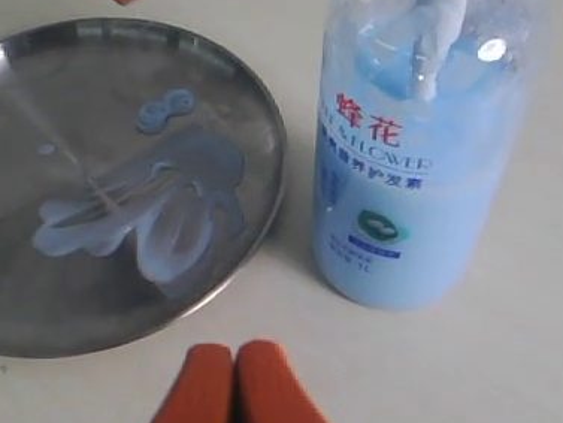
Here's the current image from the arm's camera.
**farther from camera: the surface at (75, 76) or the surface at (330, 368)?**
The surface at (75, 76).

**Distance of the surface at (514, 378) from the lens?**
39.4 cm.

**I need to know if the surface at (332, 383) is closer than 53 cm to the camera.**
Yes.

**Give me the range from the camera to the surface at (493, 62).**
28.1 cm.

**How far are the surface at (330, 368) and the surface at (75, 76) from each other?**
27.1 cm.

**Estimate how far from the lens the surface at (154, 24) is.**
52.4 cm.

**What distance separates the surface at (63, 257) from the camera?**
42.7 cm.

